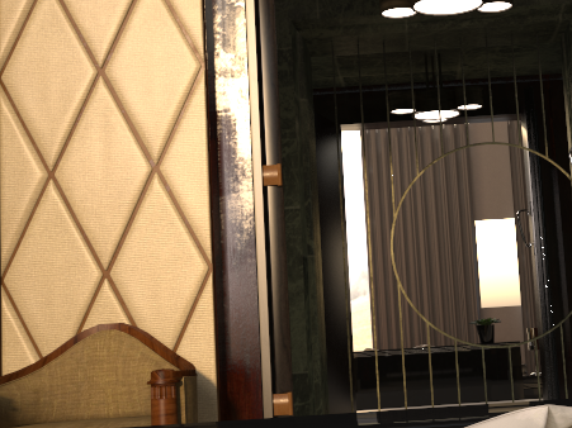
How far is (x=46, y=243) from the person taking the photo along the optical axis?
3281mm

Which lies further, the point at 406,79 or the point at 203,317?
the point at 406,79

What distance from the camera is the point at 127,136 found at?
3290mm

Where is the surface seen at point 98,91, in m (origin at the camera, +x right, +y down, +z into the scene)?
(-0.54, -0.35, 3.31)

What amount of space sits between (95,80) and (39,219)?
0.43m

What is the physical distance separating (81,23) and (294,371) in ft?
6.46

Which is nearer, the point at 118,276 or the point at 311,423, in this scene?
the point at 311,423

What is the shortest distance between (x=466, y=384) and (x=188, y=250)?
216 centimetres

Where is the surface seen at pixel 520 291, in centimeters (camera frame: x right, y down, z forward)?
(105, 35, 500)

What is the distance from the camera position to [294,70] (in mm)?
4937

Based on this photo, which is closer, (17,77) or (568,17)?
(17,77)

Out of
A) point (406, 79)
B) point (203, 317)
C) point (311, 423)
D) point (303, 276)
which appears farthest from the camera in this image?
point (406, 79)

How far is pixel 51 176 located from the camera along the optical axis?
331 cm

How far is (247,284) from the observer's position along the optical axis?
11.0 feet

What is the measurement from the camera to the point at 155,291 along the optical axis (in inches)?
127

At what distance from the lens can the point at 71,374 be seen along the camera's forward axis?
121 inches

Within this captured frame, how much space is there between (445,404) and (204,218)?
2148mm

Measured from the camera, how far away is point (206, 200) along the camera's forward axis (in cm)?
325

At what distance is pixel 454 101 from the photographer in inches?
202

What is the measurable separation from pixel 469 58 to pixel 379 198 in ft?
2.54

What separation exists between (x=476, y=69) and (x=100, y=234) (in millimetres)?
2447

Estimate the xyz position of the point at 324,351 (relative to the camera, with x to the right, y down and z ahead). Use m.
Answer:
(0.17, 0.62, 5.07)

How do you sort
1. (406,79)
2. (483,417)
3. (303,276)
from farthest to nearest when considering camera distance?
(406,79), (303,276), (483,417)
